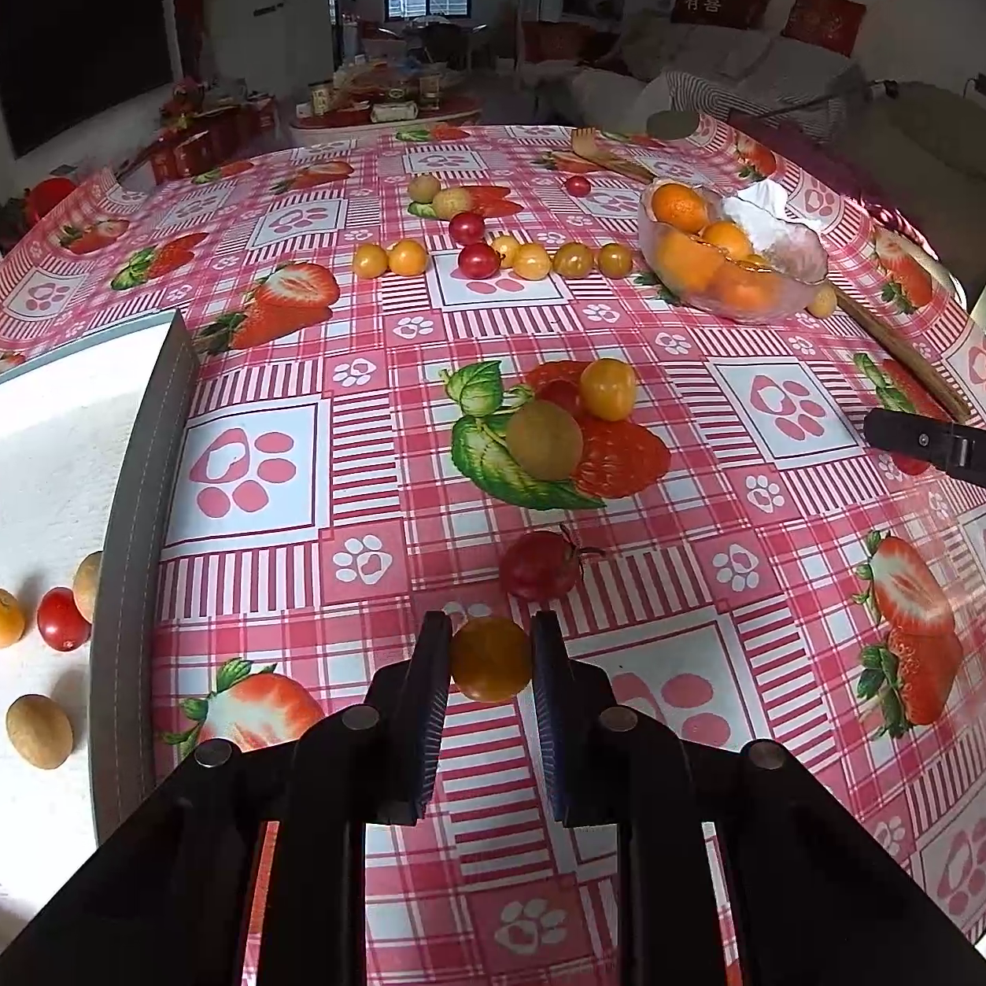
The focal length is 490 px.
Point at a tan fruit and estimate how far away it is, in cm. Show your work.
Pixel: (545, 441)
Opposite edges: (511, 417), (578, 464)
Apparent size = √((578 - 511)² + (464 - 417)²) = 82 px
Physical size ≈ 2.8 cm
Depth = focal length × physical size / apparent size = 490 × 2.8 / 82 = 16.7 cm
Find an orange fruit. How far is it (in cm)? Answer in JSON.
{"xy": [676, 206], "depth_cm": 23.4}
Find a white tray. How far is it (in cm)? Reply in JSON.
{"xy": [73, 483], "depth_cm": 16.2}
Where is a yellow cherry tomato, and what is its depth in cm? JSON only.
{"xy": [606, 387], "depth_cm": 18.1}
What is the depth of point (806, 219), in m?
0.350
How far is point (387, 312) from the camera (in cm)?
23.1
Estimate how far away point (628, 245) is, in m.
0.289
